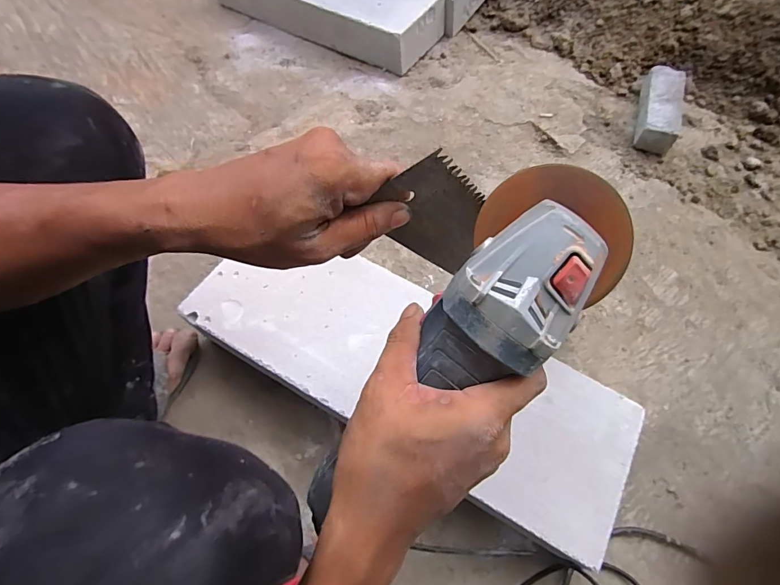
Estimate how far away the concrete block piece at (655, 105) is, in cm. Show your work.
Edge pixels: (668, 66), (653, 155)
Real span: about 19.6 cm
Span in pixels = sqrt((668 - 653)^2 + (155 - 66)^2) = 90 px
Focal length: about 410 px
Depth = focal length * real span / span in pixels = 410 * 19.6 / 90 = 89.3 cm
